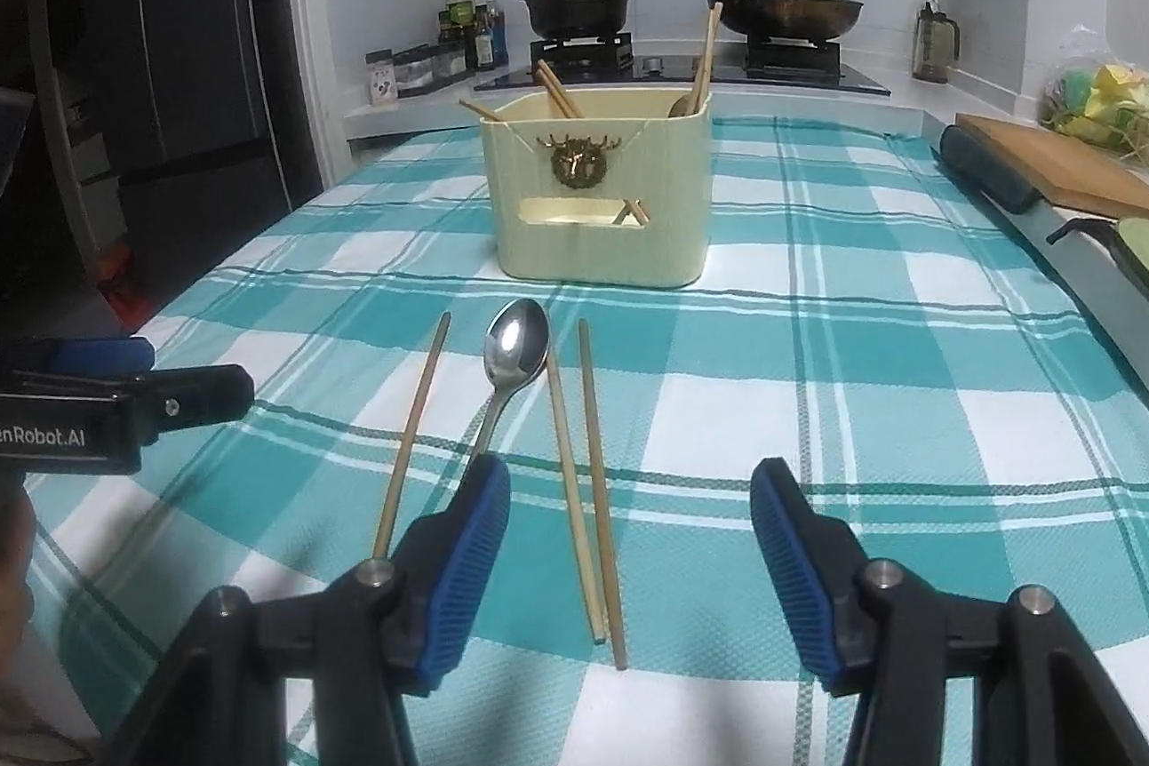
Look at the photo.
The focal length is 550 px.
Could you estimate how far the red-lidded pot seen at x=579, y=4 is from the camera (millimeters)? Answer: 939 mm.
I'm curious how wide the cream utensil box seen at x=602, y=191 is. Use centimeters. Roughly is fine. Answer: 16 cm.
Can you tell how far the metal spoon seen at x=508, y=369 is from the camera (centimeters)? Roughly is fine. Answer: 31 cm.
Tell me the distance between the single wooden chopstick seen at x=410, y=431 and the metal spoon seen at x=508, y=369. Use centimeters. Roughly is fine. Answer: 7 cm.
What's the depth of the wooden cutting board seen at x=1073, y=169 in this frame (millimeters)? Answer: 410 mm.
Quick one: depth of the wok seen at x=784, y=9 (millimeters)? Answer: 833 mm.
